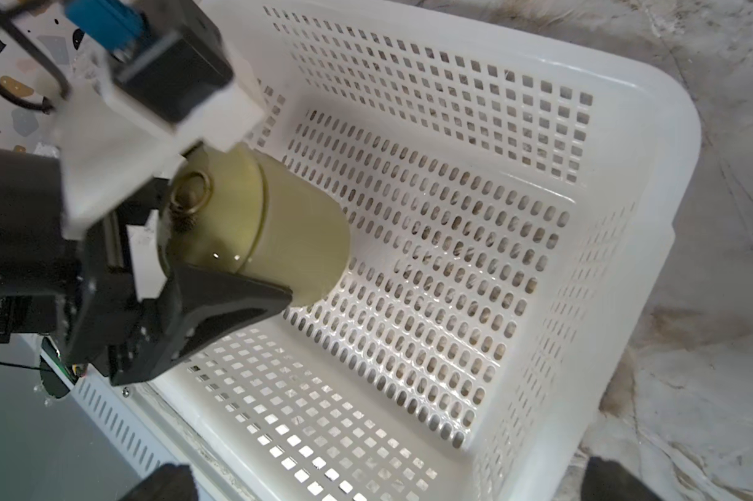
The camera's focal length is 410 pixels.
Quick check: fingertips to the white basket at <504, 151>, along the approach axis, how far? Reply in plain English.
Depth-wise, along the approach, the white basket at <504, 151> lies in front of the fingers by 22.3 cm.
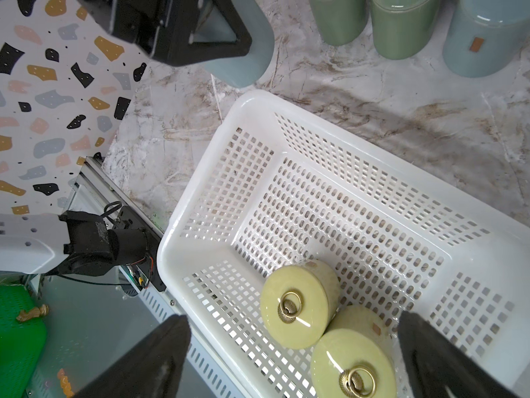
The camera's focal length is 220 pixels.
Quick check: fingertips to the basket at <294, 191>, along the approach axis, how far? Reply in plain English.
Depth-wise, along the approach, the basket at <294, 191> lies in front of the fingers by 25.8 cm.
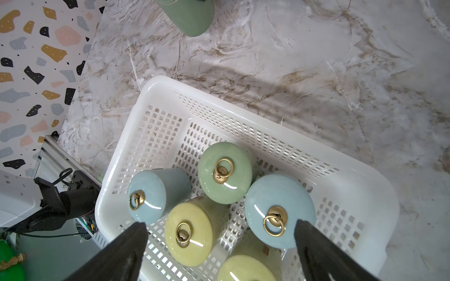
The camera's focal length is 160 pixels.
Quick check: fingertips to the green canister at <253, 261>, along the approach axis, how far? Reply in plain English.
Depth-wise, along the approach, the green canister at <253, 261> lies in front of the fingers by 4.8 cm.
